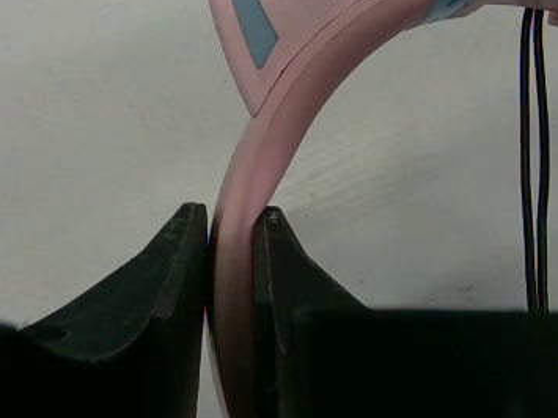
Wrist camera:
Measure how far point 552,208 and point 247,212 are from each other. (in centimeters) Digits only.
25.1

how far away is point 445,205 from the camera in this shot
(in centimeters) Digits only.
32.0

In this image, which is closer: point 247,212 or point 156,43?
point 247,212

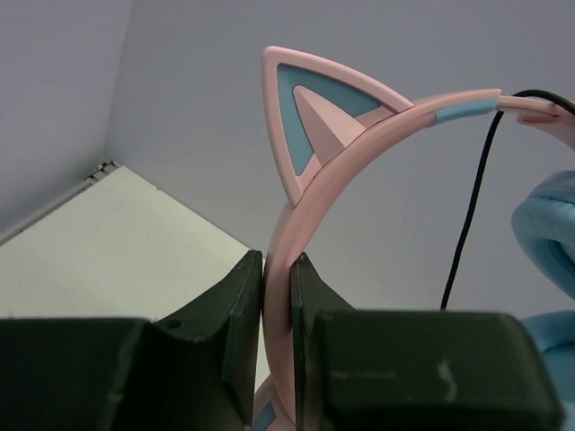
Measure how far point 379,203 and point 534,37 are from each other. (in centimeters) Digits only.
30.2

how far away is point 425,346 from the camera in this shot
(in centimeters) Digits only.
3.3

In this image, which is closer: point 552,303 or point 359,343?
point 359,343

